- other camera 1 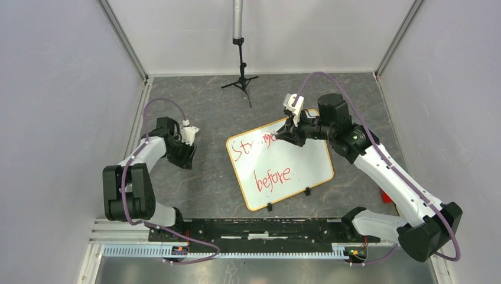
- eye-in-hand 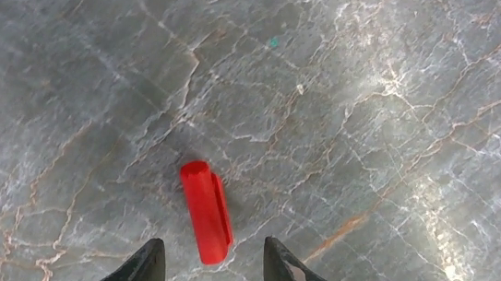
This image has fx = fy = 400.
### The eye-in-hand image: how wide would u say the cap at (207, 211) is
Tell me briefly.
I'd estimate 0.6 inches.

